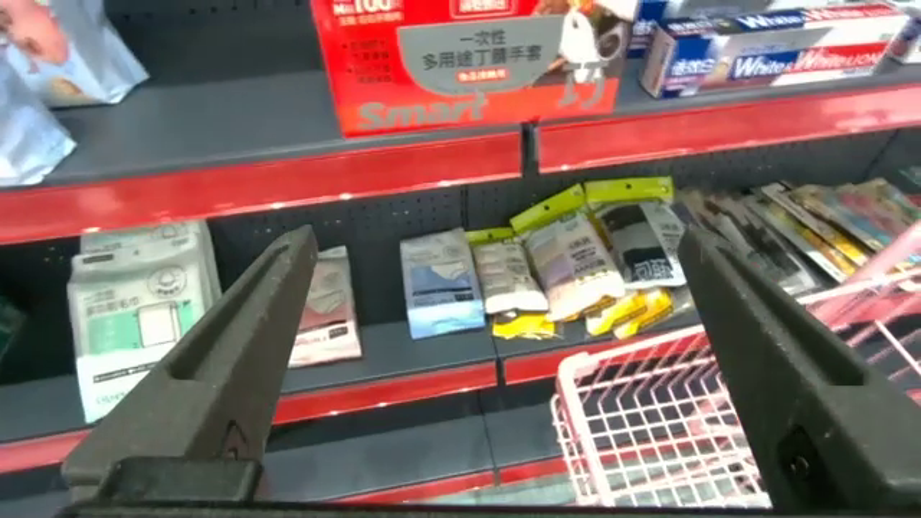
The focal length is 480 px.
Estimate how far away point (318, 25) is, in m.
0.321
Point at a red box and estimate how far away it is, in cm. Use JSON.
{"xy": [449, 64], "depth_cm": 35.2}
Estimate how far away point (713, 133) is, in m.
0.434
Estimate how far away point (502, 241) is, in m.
0.835
